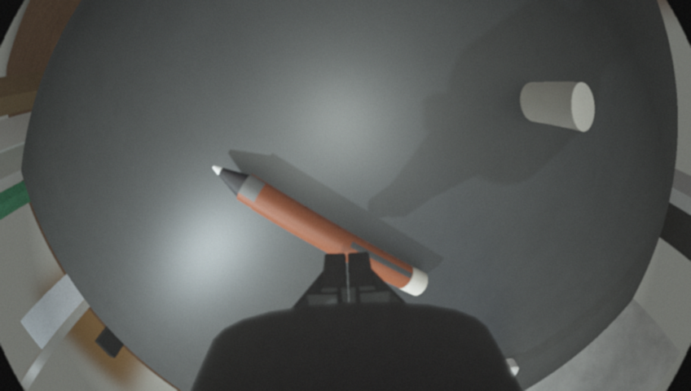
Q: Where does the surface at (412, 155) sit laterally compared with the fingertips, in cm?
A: Probably 4 cm right.
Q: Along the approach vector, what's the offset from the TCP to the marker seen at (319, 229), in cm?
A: Something like 1 cm.
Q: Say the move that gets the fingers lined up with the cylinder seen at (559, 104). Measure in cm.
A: It needs 11 cm right and 9 cm up.
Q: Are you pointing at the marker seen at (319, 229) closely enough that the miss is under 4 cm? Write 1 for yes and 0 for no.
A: 1
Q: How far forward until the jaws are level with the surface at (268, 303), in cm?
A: 3 cm from the fingertips.
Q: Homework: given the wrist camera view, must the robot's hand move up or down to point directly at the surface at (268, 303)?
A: Go down to aim at the surface at (268, 303).
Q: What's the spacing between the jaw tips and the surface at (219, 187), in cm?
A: It's 9 cm.
